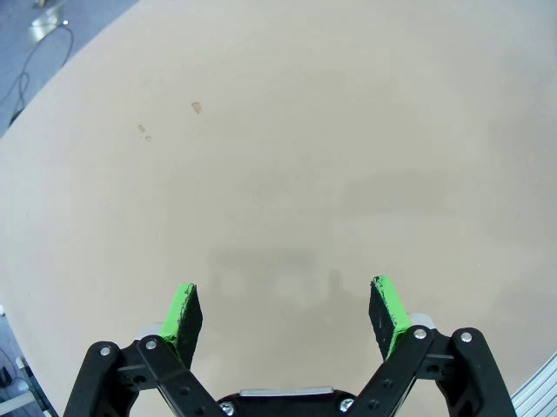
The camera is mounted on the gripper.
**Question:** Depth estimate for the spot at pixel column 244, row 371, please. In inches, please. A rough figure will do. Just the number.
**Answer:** 10

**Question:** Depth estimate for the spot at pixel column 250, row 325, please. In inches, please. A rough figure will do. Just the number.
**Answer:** 10

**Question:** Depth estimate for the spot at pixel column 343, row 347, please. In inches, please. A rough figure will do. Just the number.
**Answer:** 9

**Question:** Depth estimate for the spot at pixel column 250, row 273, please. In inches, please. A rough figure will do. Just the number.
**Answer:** 10

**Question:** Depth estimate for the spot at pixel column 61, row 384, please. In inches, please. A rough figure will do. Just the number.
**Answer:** 11

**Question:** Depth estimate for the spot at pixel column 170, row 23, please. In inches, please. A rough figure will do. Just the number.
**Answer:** 11

